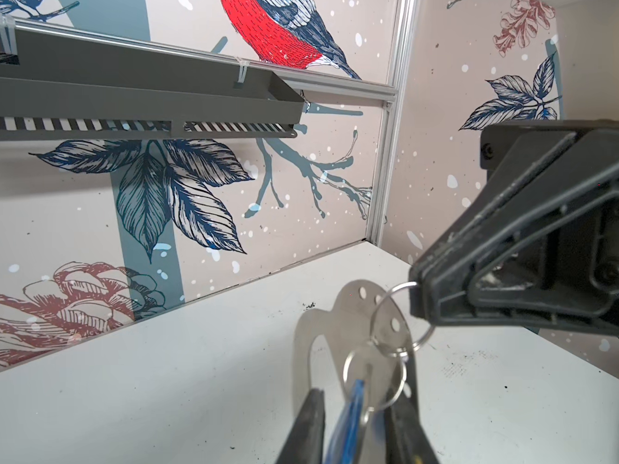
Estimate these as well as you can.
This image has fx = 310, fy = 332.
fingertip-to-blue tag distance: 1.4 centimetres
